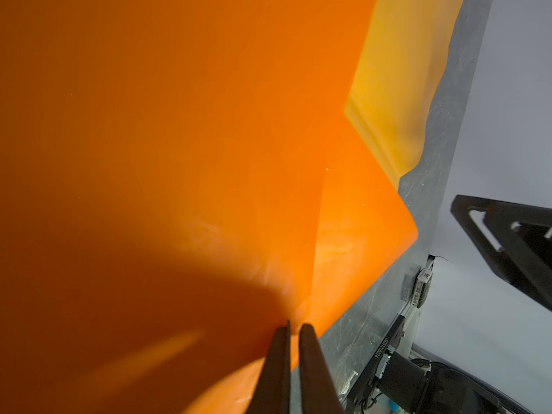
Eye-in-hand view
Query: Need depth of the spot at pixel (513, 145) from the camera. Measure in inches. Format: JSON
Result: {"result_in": 16.7}
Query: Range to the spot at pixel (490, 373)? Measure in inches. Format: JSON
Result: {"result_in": 22.5}
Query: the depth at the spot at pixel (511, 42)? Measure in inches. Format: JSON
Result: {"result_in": 15.3}
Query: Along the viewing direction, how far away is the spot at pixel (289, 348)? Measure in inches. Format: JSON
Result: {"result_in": 3.1}
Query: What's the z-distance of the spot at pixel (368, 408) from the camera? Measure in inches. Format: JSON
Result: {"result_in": 14.8}
